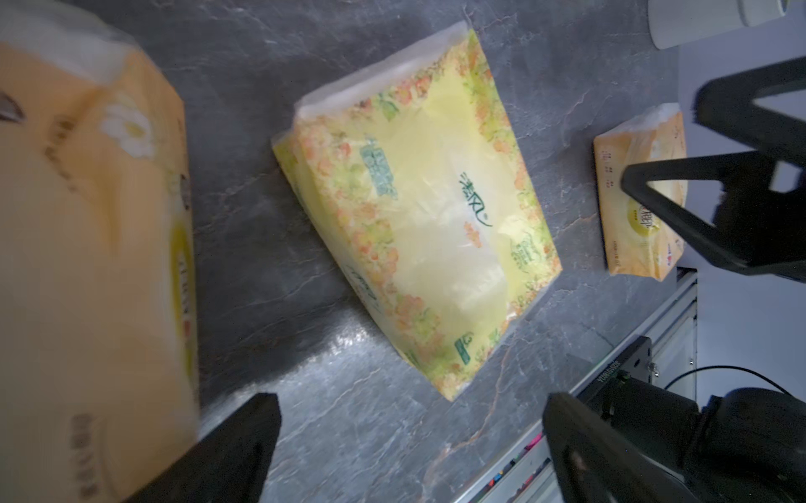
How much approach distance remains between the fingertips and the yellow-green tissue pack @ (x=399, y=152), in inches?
~1.7 in
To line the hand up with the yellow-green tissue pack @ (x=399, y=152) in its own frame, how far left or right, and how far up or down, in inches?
left 0.1 in, up 2.8 in
